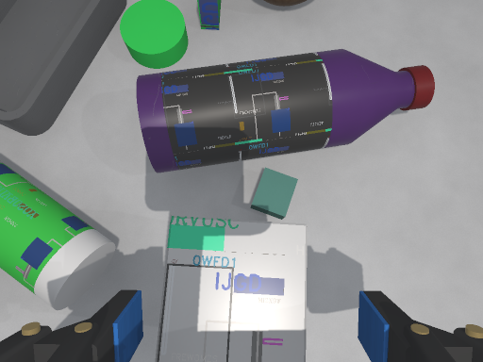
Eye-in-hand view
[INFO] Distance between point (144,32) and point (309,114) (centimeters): 14.8
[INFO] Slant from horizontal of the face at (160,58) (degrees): 90
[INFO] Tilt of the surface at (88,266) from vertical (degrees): 0
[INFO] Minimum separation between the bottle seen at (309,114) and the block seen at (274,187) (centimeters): 0.8
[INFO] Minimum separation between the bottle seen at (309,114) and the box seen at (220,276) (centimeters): 4.4
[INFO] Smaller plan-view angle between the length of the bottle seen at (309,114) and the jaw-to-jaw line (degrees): 9
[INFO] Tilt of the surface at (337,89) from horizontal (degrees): 14
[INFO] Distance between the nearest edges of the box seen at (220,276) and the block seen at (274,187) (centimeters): 1.8
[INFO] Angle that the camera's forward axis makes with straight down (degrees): 13
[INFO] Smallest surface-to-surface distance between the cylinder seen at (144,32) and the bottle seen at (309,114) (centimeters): 3.2
